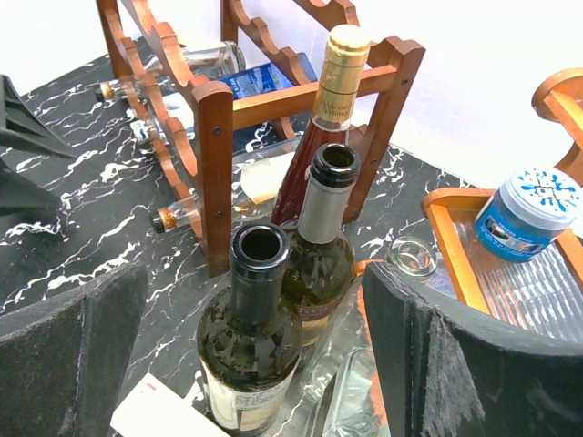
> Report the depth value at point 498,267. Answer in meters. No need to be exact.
0.37 m
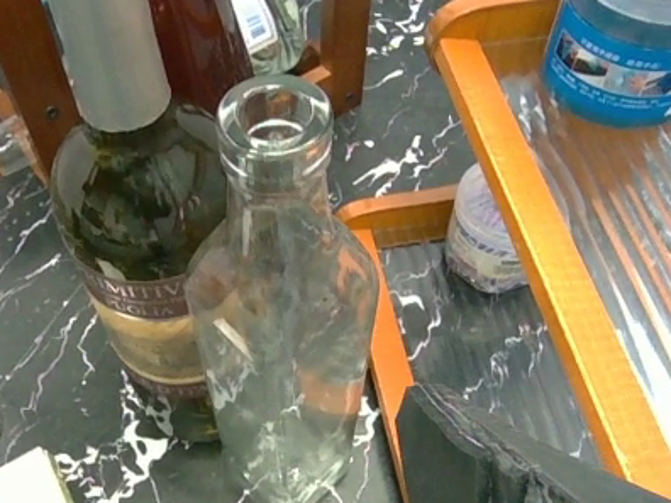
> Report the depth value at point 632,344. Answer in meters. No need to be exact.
0.27 m
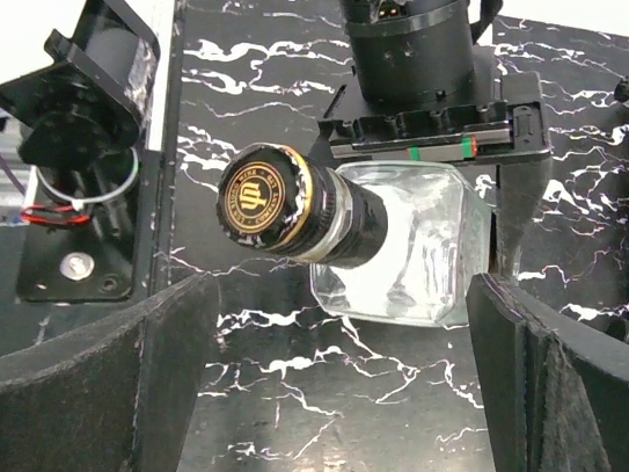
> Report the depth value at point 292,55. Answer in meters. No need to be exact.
0.49 m
